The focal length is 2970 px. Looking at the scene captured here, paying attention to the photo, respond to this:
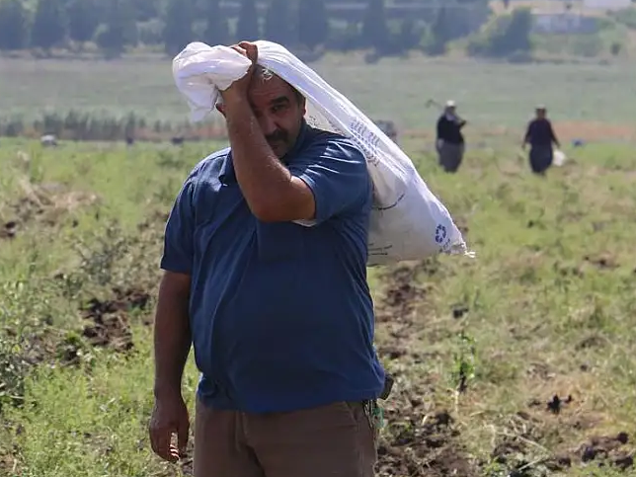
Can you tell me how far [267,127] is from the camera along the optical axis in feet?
25.7

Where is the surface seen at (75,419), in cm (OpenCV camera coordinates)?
(-108, 81, 1323)

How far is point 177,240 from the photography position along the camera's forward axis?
26.6 ft

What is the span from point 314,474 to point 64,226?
2053 centimetres

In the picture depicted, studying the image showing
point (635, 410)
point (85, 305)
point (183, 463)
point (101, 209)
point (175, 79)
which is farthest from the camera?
point (101, 209)

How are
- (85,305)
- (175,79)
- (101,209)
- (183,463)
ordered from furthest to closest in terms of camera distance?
(101,209) → (85,305) → (183,463) → (175,79)

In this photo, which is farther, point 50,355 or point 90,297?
point 90,297

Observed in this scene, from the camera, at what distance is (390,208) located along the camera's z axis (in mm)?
8186

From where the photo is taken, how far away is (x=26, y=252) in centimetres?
2283

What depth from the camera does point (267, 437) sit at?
7596 millimetres

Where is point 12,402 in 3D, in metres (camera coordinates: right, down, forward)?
(-1.47, 0.79, 14.21)

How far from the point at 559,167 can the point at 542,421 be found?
36148 millimetres

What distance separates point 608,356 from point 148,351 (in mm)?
3106

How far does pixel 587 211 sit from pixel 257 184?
2763 centimetres

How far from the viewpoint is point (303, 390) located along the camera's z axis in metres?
7.54

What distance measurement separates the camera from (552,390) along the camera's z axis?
16084 millimetres

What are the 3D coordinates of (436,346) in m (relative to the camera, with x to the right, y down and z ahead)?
(0.72, 0.66, 18.12)

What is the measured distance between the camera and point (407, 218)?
8.19 meters

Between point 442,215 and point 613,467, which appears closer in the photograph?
point 442,215

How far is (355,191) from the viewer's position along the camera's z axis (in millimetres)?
7652

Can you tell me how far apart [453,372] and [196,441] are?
7.93m

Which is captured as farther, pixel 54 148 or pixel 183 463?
pixel 54 148

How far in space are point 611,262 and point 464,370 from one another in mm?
10698
